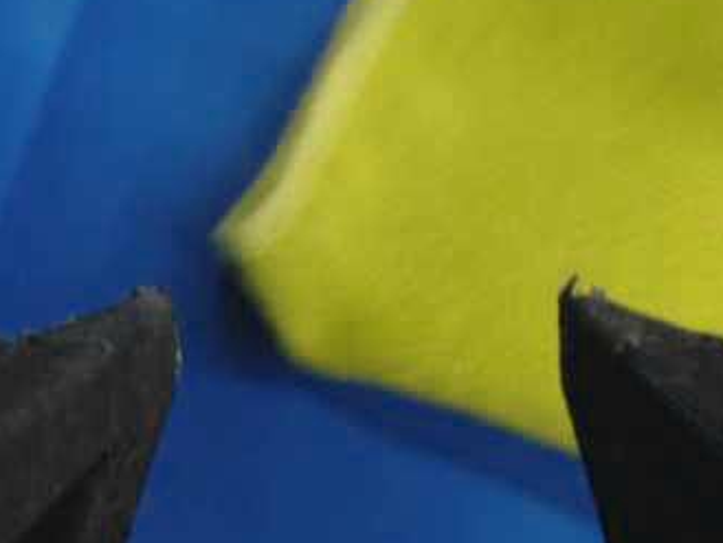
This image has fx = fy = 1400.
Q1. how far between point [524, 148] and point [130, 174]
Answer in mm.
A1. 70 mm

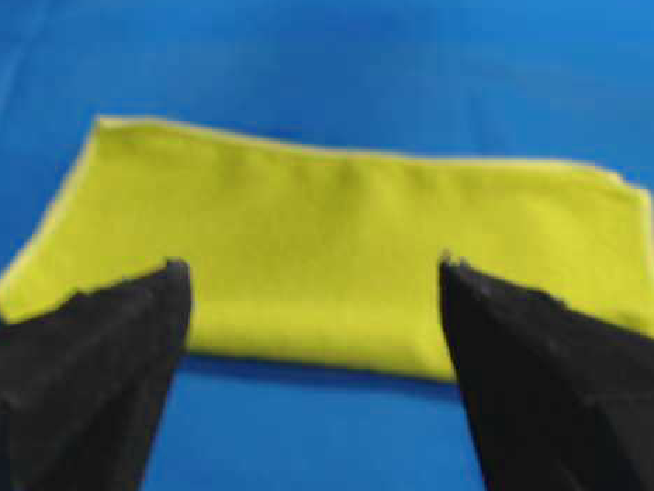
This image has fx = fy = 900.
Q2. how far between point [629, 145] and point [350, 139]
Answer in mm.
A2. 158 mm

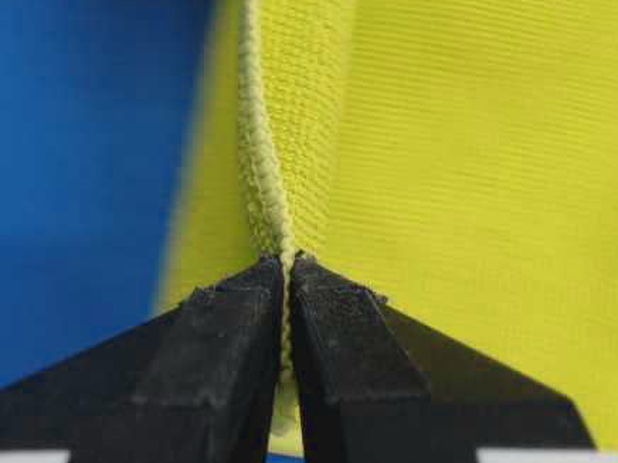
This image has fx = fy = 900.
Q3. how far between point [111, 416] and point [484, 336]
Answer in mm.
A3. 146 mm

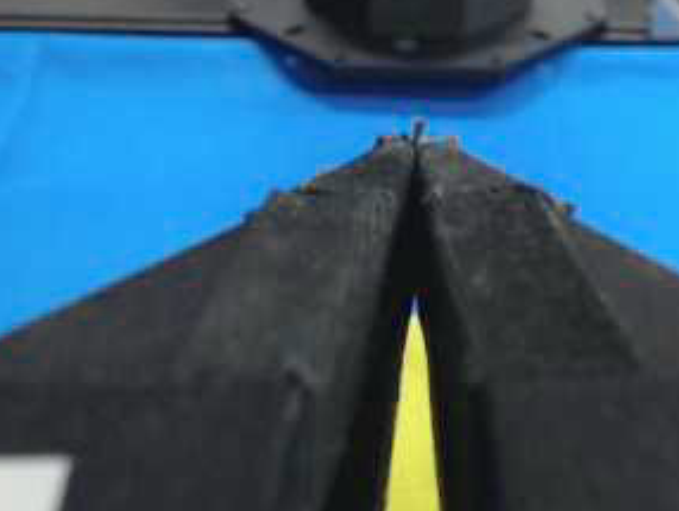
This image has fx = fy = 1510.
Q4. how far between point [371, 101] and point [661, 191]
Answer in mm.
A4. 170 mm

